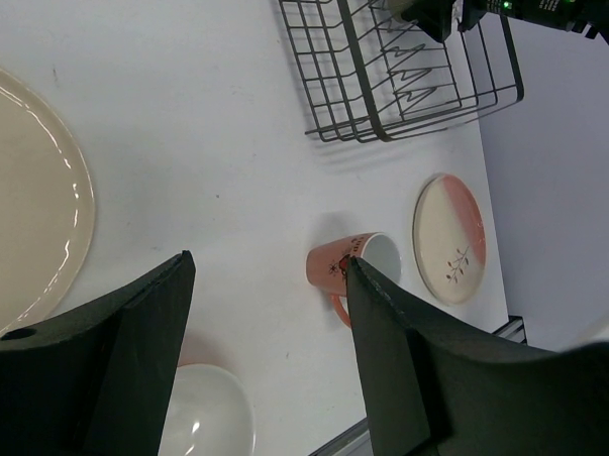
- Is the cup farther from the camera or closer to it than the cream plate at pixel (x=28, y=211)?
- Farther
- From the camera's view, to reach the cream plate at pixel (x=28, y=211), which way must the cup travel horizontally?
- Left
